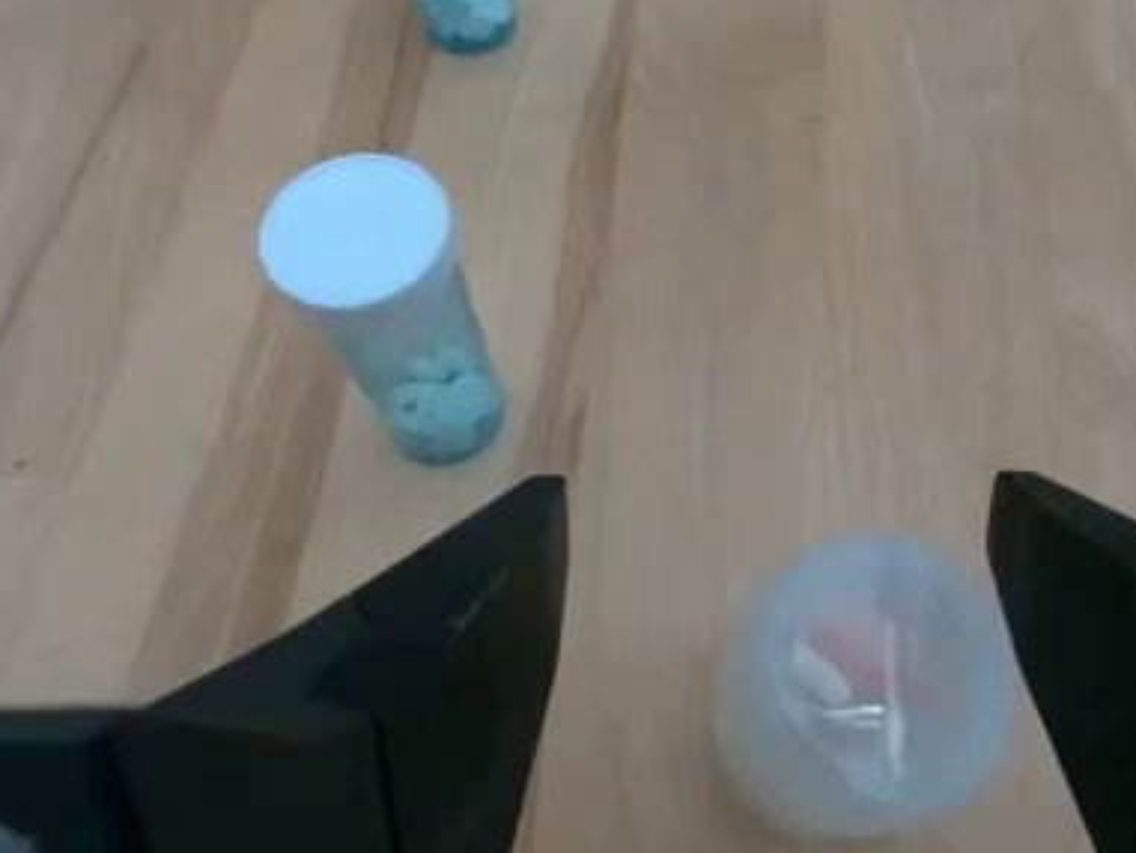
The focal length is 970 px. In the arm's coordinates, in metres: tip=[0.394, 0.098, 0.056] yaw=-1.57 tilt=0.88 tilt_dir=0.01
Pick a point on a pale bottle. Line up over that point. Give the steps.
Pale bottle: pixel (863, 681)
Where the gripper would land: (752, 642)
Error right in the image ≈ 0.018 m
Error up in the image ≈ -0.007 m
Image right, in the arm's axes = (cos(yaw), sin(yaw)) = (cos(-1.57), sin(-1.57)) = (0.001, -1.000)
Image up, in the arm's axes = (-sin(yaw), cos(yaw)) = (1.000, 0.001)
Move = error right · image right + error up · image up = 0.018 · (0.001, -1.000) + (-0.007) · (1.000, 0.001) = (-0.007, -0.018) m
Goal = tip + move = (0.394, 0.098) + (-0.007, -0.018) = (0.387, 0.080) m
Distance to move = √((-0.007)² + (-0.018)²) = 0.019 m
Lined up to begin with (within 0.02 m)? 0.019 < 0.02, so yes
